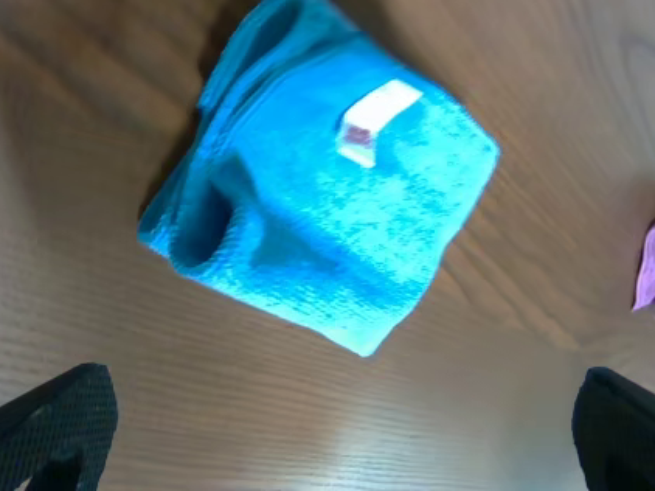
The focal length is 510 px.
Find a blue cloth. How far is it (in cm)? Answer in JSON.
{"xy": [309, 233], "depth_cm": 20.1}
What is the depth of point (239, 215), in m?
0.16
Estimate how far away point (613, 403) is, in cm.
8.2
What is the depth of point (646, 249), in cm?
54.2
